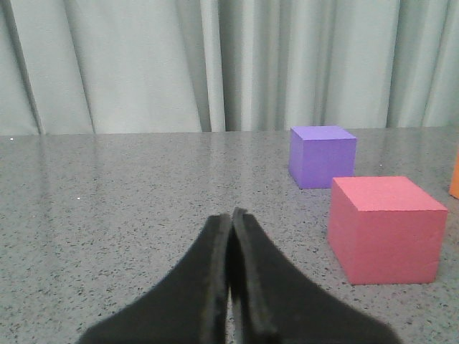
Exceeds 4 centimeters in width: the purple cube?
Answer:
yes
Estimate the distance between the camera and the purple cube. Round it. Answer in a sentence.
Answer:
In camera coordinates, the purple cube has a depth of 39 centimeters.
